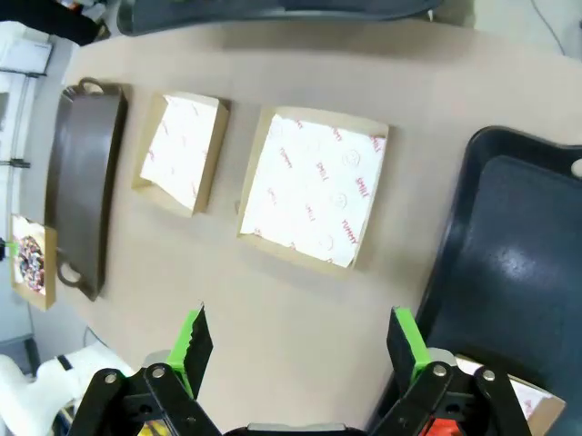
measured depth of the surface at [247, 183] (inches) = 13.4
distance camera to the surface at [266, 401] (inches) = 14.8
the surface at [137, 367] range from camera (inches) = 19.8
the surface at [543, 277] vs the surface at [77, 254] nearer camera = surface at [543, 277]
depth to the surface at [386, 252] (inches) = 11.8
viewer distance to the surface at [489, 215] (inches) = 9.9
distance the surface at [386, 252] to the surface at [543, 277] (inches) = 6.0
